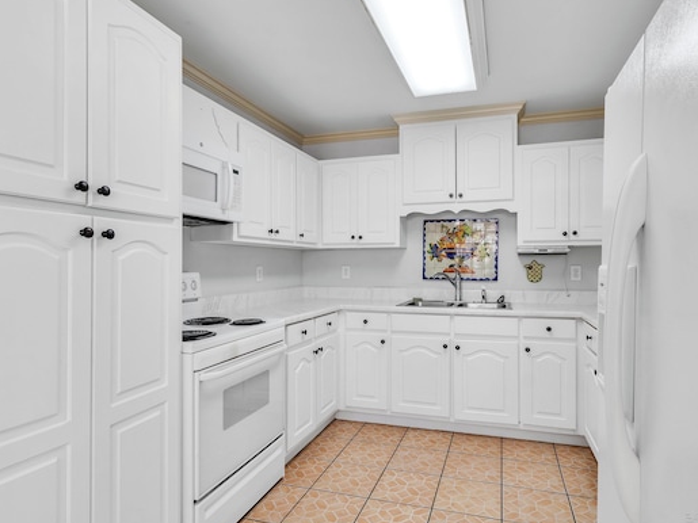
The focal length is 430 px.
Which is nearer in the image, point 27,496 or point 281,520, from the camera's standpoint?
point 27,496

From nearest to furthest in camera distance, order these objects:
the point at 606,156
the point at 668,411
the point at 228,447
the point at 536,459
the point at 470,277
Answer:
the point at 668,411 < the point at 606,156 < the point at 228,447 < the point at 536,459 < the point at 470,277

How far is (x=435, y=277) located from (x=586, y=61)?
76.0 inches

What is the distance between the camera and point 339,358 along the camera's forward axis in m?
3.35

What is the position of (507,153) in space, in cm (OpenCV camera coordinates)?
(122, -83, 324)

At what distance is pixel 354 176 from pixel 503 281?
1540 mm

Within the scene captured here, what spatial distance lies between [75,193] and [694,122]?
1490mm

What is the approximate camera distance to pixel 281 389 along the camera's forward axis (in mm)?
2500

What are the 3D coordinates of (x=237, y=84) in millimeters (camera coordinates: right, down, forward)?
(-747, -1198, 2923)

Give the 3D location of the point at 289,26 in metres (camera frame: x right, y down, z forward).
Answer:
(-0.30, -1.21, 2.21)

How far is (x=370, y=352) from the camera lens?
331 centimetres

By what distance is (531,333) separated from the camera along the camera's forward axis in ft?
9.62

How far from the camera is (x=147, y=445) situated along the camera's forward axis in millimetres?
1606

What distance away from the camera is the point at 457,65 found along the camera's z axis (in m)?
2.32

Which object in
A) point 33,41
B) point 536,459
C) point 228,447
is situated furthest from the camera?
point 536,459

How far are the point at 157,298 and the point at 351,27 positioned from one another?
1632 mm

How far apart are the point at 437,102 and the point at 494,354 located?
6.20 feet

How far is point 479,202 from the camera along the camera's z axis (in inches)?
131

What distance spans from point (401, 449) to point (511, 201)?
6.51 ft

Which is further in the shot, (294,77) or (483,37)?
(294,77)

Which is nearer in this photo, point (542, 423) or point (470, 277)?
point (542, 423)

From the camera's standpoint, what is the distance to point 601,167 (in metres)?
2.99

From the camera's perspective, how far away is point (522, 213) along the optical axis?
3.25 meters
